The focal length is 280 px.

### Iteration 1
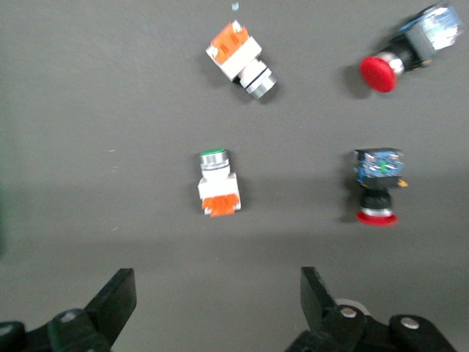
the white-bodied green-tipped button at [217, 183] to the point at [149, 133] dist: 85 millimetres.

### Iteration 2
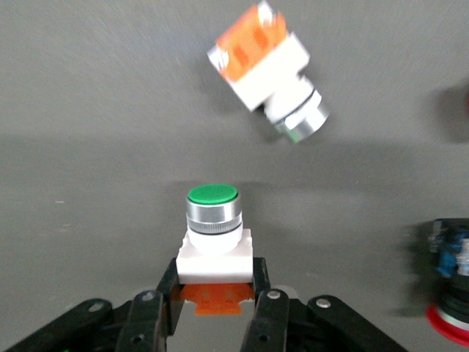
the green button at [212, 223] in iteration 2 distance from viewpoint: 141 millimetres.

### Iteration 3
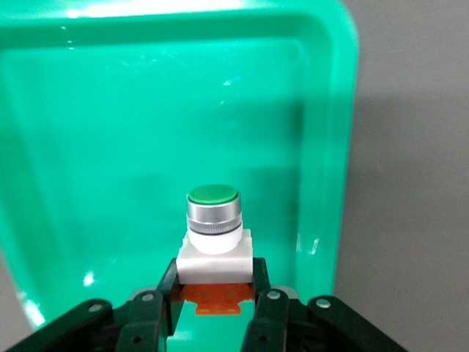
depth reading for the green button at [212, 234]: 140 millimetres.
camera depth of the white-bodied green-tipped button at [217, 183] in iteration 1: 274 millimetres.
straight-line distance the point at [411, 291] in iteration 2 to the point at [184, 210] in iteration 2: 175 millimetres.
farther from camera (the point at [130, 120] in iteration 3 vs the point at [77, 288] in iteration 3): The point at [77, 288] in iteration 3.
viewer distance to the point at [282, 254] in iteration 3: 253 millimetres.
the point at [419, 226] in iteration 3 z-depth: 240 millimetres.
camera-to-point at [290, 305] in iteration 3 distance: 117 millimetres.
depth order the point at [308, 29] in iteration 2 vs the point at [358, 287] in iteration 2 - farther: The point at [358, 287] in iteration 2.
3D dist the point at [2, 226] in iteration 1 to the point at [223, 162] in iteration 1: 254 millimetres.
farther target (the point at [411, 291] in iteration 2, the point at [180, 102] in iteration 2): The point at [411, 291] in iteration 2.
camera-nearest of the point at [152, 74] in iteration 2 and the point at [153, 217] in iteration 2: The point at [152, 74] in iteration 2.
